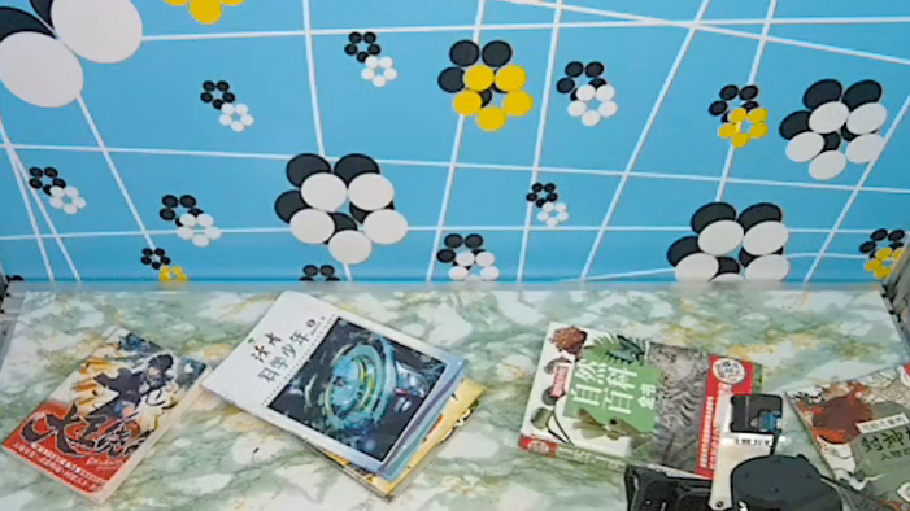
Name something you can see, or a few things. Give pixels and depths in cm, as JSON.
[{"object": "yellow Chinese history picture book", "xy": [386, 484], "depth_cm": 102.8}, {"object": "white book with galaxy cover", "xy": [365, 393], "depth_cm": 110.1}, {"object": "red manga book", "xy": [109, 411], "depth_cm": 108.5}]
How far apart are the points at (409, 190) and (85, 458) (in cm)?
49.0
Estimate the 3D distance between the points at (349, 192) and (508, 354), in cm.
27.6
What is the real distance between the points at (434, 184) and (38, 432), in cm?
54.2
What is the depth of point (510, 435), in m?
1.079
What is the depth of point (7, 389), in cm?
112.7
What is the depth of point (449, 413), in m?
1.092
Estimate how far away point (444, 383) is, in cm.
111.0
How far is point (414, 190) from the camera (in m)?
1.161
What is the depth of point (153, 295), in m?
1.228
